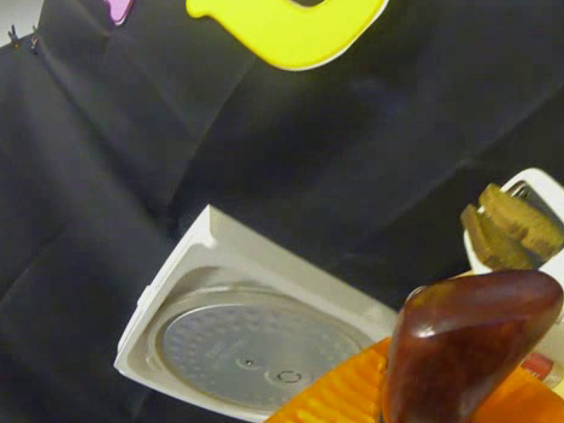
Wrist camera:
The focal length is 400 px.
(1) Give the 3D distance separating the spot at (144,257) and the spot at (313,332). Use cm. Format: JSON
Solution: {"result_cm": 77}
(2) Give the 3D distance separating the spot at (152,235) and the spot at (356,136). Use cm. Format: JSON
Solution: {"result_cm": 58}
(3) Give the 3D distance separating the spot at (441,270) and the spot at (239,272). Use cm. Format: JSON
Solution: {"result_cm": 56}
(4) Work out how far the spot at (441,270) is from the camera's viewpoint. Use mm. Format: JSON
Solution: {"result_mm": 696}
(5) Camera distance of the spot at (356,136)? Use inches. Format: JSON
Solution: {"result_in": 24}
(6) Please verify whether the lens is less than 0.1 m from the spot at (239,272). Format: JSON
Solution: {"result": false}
